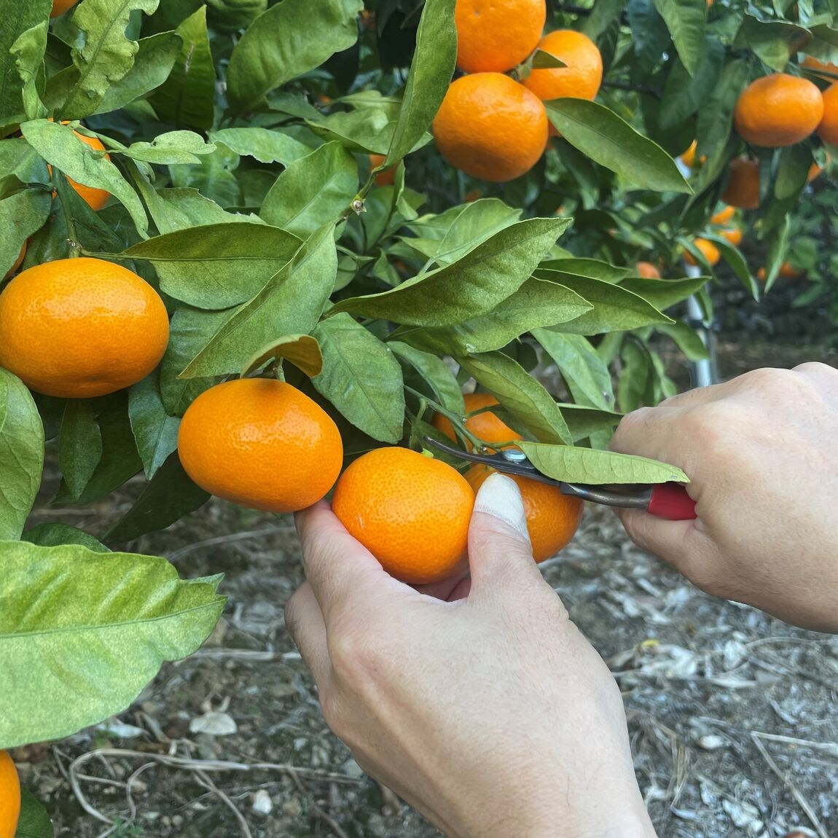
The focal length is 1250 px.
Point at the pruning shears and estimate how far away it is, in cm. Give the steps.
Position in the image: (596, 495)
Endpoints: (425, 439), (694, 512)
Size in pixels = √((694 − 425)² + (512 − 439)²) = 279 px
Actual size ≈ 11.7 cm
Depth = focal length × actual size / size in pixels = 1250 × 11.7 / 279 = 52.4 cm
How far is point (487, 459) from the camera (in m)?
0.508
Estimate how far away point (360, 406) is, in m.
0.468
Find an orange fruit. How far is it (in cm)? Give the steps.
Position in the image: (260, 445)
Endpoints: (181, 423), (340, 465)
Size in pixels = √((340 − 181)² + (465 − 423)²) = 164 px
Actual size ≈ 5.8 cm
Depth = focal length × actual size / size in pixels = 1250 × 5.8 / 164 = 44.2 cm
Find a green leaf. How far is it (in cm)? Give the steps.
Position in the image: (465, 280)
Endpoints: (331, 313), (569, 223)
Size in pixels = √((569 − 331)² + (313 − 223)²) = 254 px
Actual size ≈ 8.9 cm
Depth = focal length × actual size / size in pixels = 1250 × 8.9 / 254 = 43.8 cm
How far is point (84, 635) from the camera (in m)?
0.397
